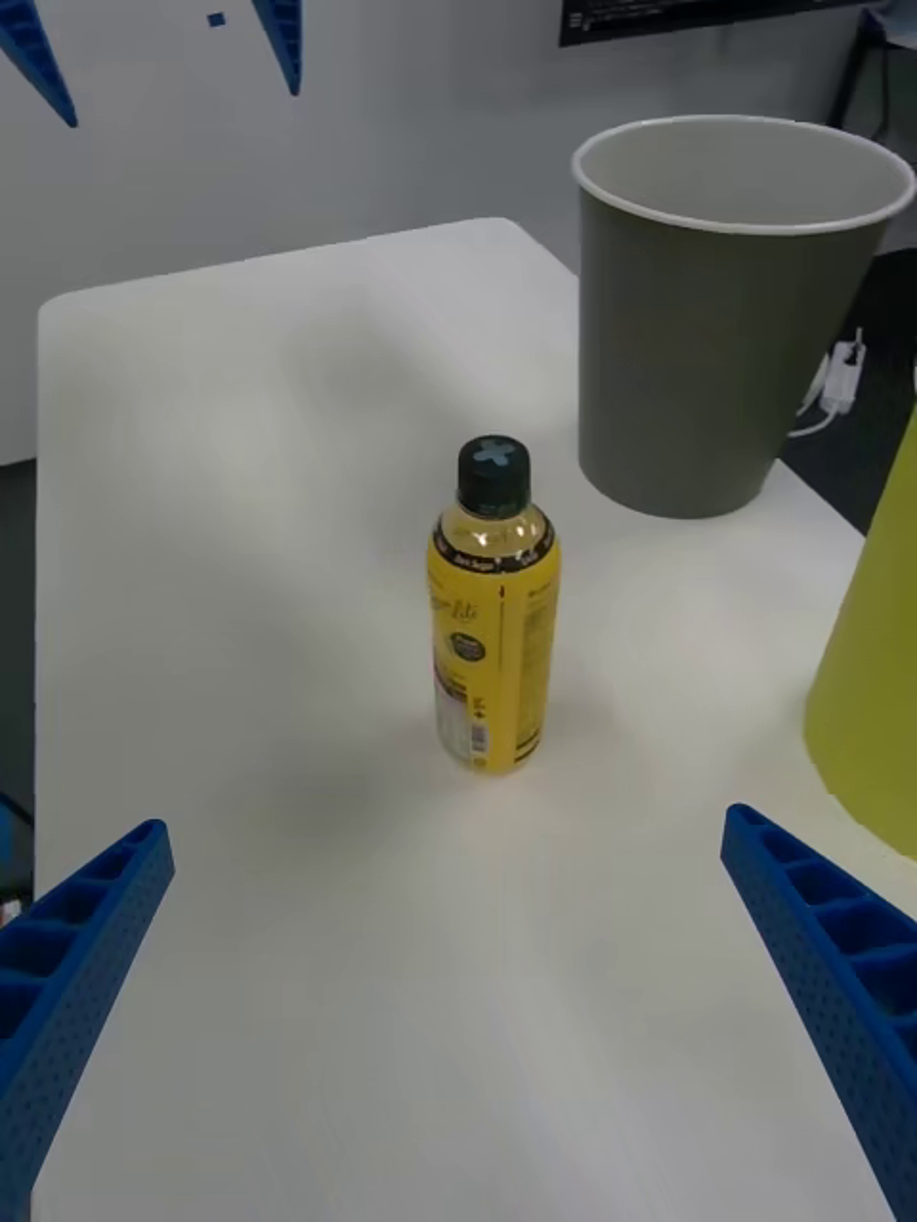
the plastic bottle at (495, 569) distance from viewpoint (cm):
32.4
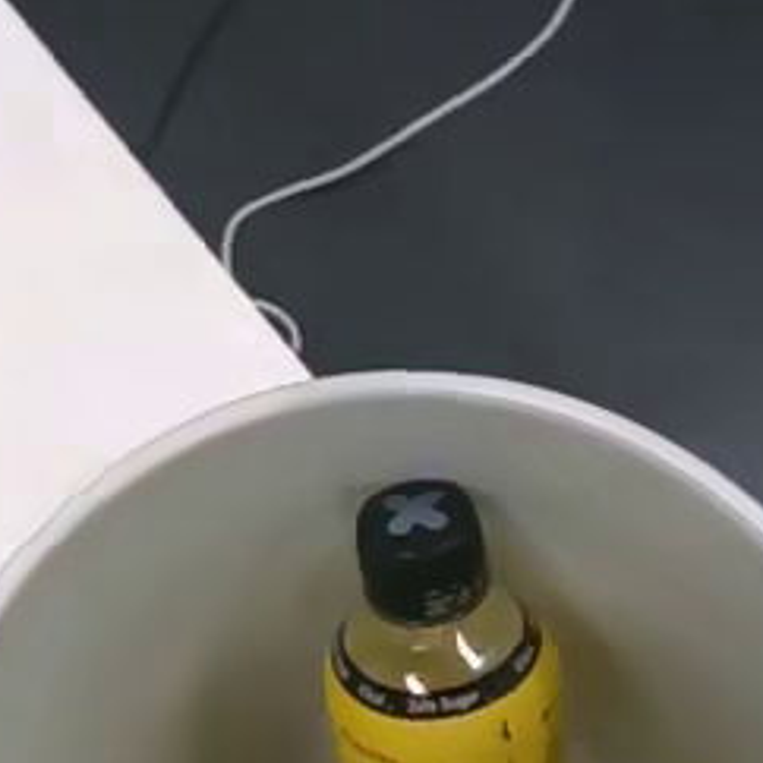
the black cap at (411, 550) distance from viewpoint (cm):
28.9
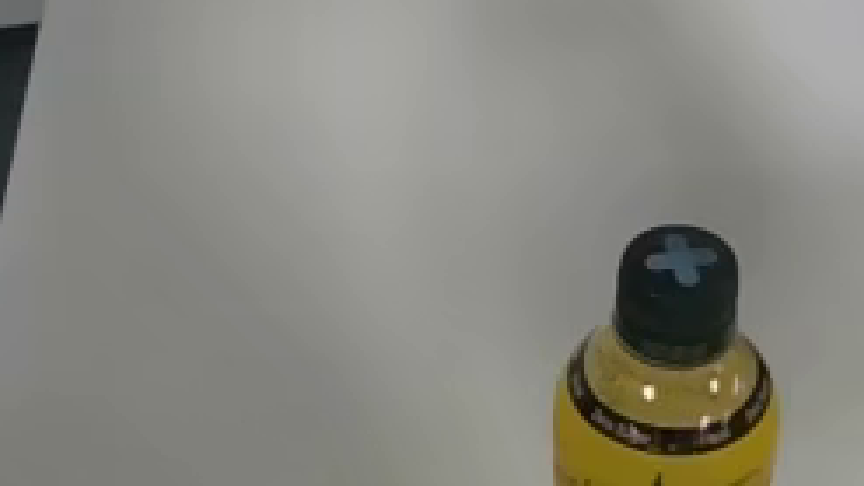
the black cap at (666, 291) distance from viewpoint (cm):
33.7
